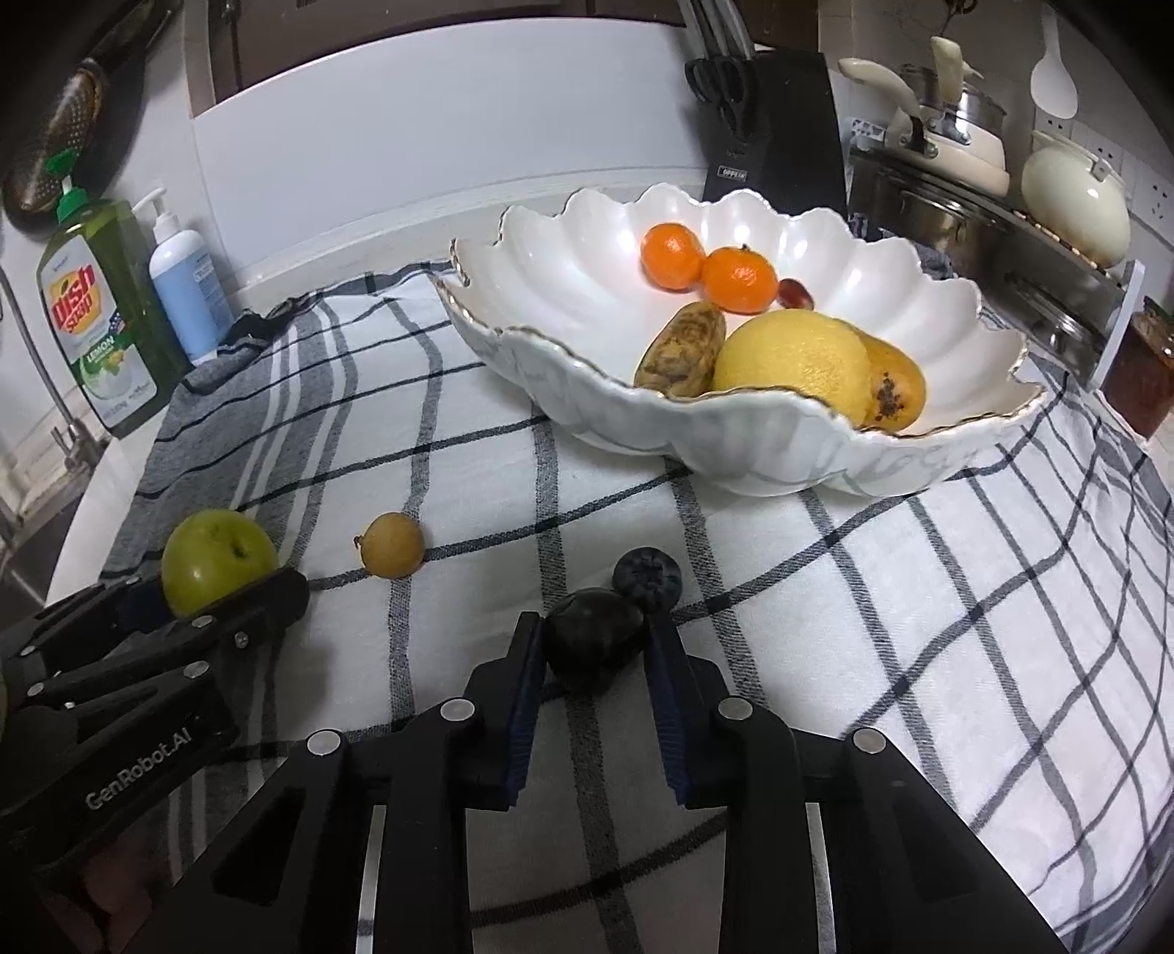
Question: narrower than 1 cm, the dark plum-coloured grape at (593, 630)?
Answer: no

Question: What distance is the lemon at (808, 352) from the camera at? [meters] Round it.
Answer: 0.13

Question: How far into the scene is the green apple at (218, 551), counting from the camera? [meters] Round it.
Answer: 0.11

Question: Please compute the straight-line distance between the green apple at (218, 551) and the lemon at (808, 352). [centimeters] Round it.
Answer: 20

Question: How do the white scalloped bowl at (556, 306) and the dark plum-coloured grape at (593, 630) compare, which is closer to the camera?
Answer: dark plum-coloured grape

